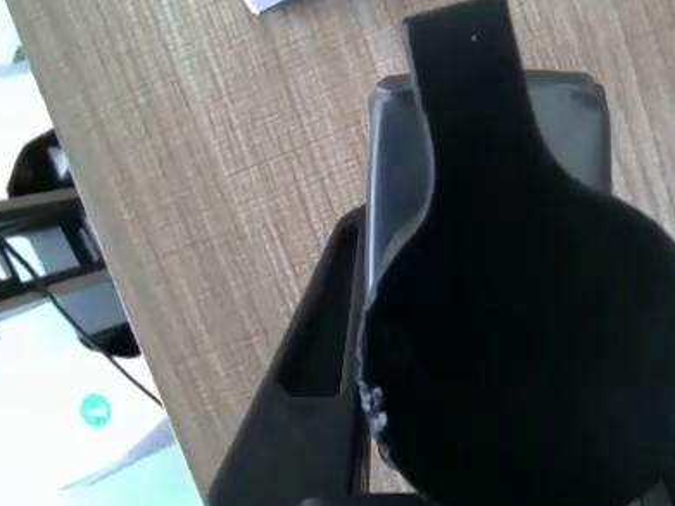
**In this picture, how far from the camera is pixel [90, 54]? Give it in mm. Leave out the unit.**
201

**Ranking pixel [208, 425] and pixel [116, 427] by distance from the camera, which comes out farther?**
pixel [116, 427]

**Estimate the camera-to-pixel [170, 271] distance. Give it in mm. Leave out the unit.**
204

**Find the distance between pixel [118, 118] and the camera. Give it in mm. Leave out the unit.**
202

